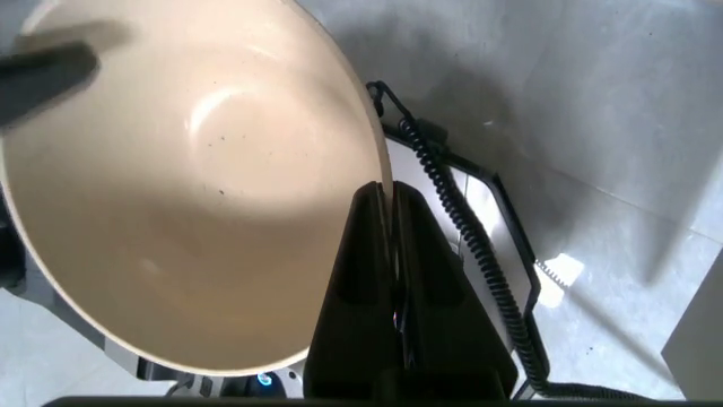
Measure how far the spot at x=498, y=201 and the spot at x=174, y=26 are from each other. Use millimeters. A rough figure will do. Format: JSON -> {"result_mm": 379}
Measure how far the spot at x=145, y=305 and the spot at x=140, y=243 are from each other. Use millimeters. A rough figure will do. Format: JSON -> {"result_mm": 30}
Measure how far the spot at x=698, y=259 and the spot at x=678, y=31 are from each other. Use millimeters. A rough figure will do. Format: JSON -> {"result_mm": 334}
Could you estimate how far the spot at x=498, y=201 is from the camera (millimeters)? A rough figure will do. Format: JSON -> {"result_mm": 430}
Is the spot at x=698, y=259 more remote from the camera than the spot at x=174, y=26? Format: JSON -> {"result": true}
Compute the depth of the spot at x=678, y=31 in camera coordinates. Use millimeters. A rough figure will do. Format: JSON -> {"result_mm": 497}
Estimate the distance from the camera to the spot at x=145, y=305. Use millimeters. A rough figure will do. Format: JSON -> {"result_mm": 156}
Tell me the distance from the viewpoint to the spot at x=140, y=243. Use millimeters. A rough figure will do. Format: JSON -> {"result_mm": 169}
